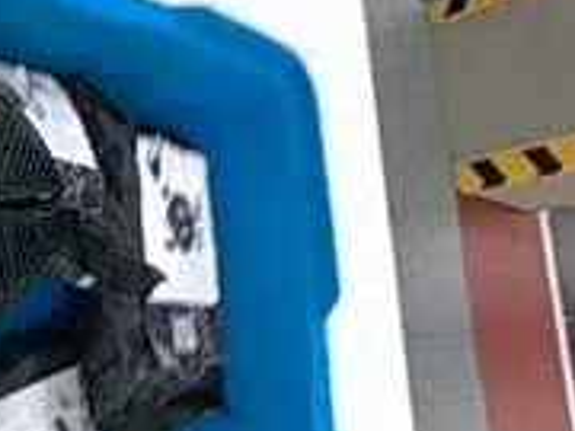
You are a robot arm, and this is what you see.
[request] I want to know how far the black packet at x=113, y=154 is from the camera.
[reply] ~0.272 m
[request] Where along the depth axis is the surface at x=432, y=237, counting from the camera?
[reply] ~2.223 m
[request] What's the spatial distance between the black packet at x=113, y=154 and the surface at x=269, y=308?
[reply] ~0.098 m
[request] distance the surface at x=279, y=186 and the surface at x=190, y=257
[reply] ~0.053 m
[request] Find the depth of the surface at x=269, y=308.
[reply] ~0.313 m
